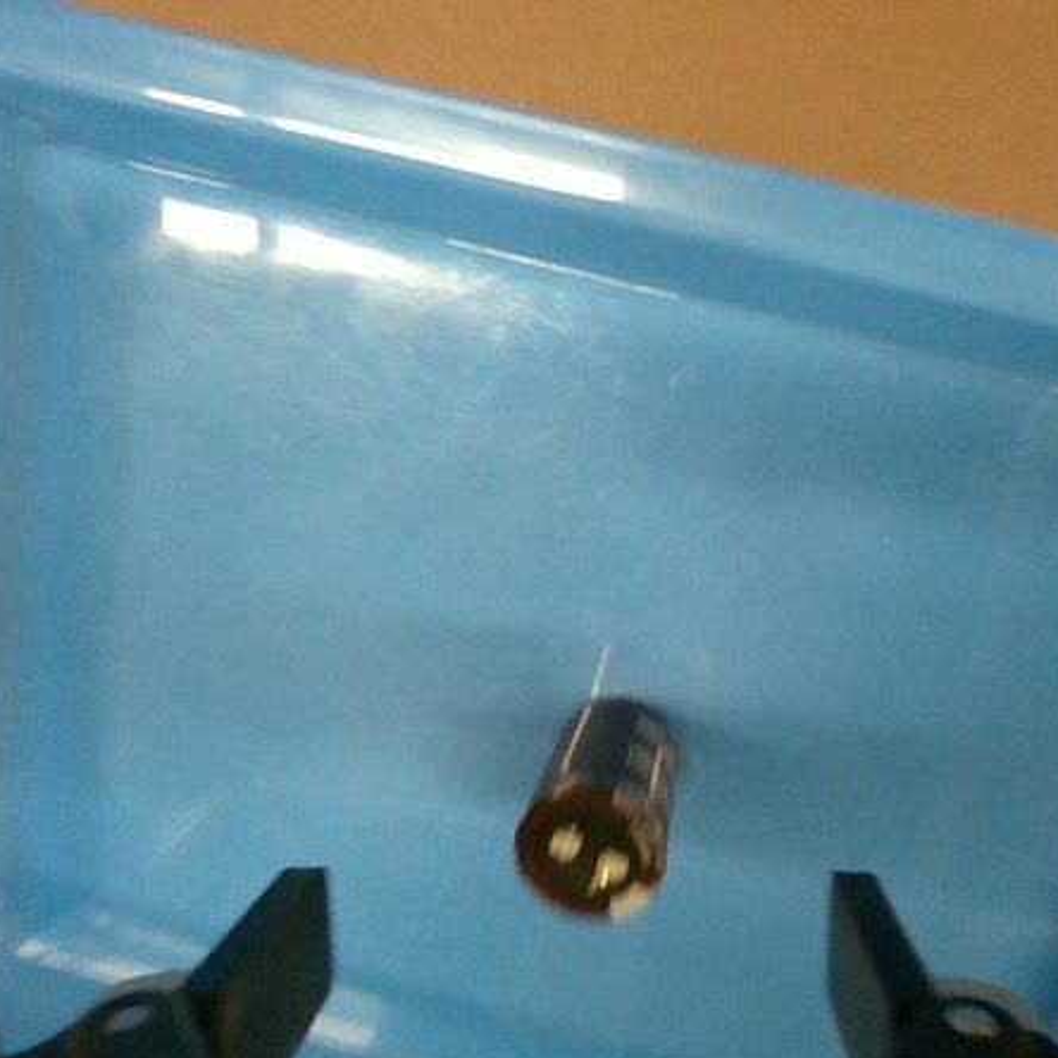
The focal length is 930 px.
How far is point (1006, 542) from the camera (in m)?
0.201
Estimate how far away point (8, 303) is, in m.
0.206
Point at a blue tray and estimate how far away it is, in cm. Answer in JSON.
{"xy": [1013, 501], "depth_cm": 19.8}
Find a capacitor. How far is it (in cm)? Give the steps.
Position in the image: (601, 806)
Endpoints: (541, 777), (668, 838)
Size in pixels = √((668 − 541)² + (838 − 777)²) = 141 px
True size ≈ 2.8 cm
Depth = focal length × true size / size in pixels = 930 × 2.8 / 141 = 18.5 cm
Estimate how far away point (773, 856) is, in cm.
22.8
